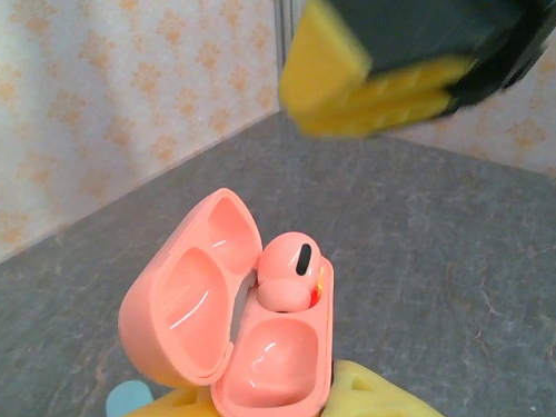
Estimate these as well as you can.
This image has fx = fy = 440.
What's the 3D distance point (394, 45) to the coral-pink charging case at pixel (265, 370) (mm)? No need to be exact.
106 millimeters
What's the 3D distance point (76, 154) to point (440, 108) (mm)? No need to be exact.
600 millimeters
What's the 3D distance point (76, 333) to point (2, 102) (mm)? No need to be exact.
313 millimeters
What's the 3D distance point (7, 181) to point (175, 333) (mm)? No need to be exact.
627 millimeters
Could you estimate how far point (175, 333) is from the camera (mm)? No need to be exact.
70 millimeters
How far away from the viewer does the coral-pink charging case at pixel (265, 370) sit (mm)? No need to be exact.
79 millimeters
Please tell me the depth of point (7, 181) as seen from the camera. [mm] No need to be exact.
585 millimeters
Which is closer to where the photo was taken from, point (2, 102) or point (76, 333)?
Point (76, 333)
